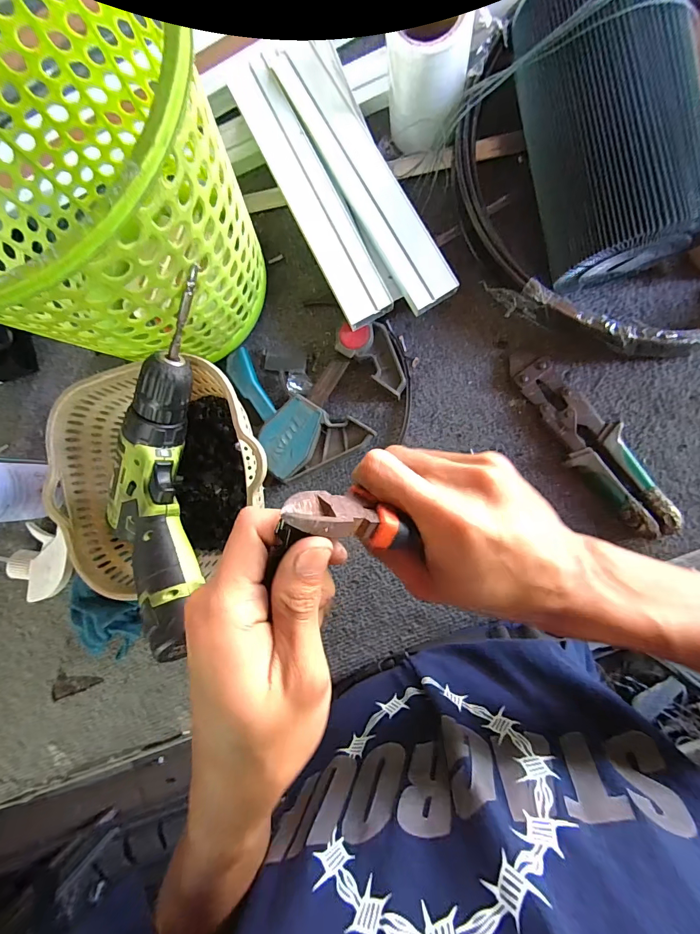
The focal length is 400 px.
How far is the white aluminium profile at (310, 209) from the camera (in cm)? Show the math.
Opposite edges: (242, 61), (375, 317)
Physical size across the view ≈ 27.4 cm
Size in pixels = √((375 − 242)² + (317 − 61)²) = 288 px
Depth = focal length × physical size ÷ size in pixels = 400 × 27.4 ÷ 288 = 38.1 cm
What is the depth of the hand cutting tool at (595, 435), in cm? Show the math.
Opposite edges: (508, 358), (681, 530)
Physical size across the view ≈ 22.0 cm
Size in pixels = √((681 − 508)² + (530 − 358)²) = 244 px
Depth = focal length × physical size ÷ size in pixels = 400 × 22.0 ÷ 244 = 36.1 cm
